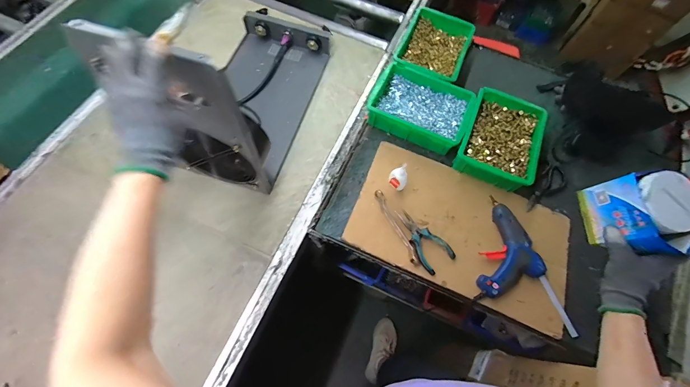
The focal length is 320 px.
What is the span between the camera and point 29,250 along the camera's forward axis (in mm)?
662

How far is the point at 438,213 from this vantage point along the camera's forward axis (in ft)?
2.41

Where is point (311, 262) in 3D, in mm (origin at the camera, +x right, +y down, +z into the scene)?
(-140, 284, 1309)

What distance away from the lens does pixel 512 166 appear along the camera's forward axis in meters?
0.75

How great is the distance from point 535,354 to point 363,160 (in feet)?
2.55

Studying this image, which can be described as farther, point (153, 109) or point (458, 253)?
point (458, 253)

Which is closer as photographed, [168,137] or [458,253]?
[168,137]

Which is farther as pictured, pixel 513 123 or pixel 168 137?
pixel 513 123

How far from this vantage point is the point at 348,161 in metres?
0.80

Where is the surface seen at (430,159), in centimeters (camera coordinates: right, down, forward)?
(21.4, -8.4, 78.4)

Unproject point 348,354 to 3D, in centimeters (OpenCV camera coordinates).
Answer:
(1.2, 65.2, 127.9)

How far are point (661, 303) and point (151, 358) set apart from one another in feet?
3.01

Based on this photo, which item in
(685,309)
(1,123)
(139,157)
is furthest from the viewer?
(1,123)

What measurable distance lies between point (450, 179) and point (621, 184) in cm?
34.2

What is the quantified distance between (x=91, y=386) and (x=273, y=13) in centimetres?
101.8

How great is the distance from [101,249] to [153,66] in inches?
8.37

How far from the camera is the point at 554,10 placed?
1799 millimetres

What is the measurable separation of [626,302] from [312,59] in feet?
2.88

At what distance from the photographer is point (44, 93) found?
0.85 meters

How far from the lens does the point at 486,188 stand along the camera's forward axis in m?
0.76

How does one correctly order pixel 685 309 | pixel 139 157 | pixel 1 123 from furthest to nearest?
pixel 1 123 → pixel 685 309 → pixel 139 157

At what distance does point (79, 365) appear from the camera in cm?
23.6

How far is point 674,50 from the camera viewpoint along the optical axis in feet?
5.04
